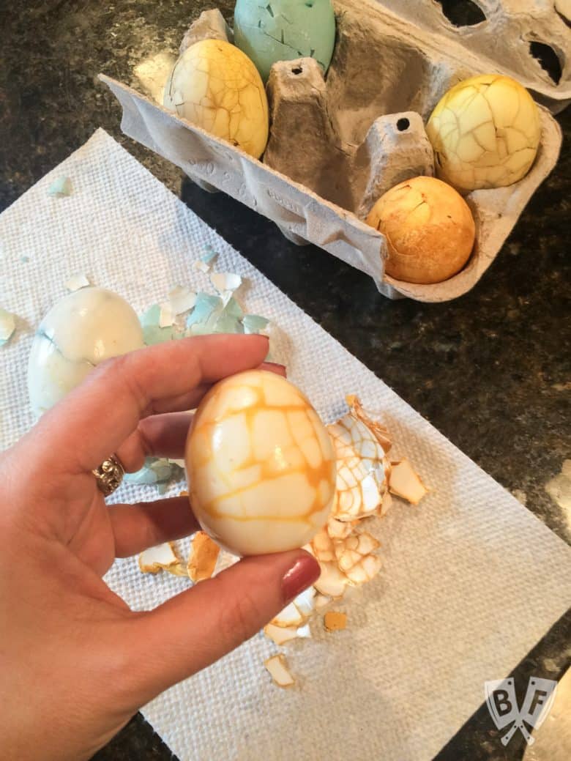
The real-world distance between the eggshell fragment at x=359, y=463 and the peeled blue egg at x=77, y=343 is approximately 0.11 metres.
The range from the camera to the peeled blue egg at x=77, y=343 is 0.30 metres.
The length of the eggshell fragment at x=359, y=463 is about 0.04 metres.
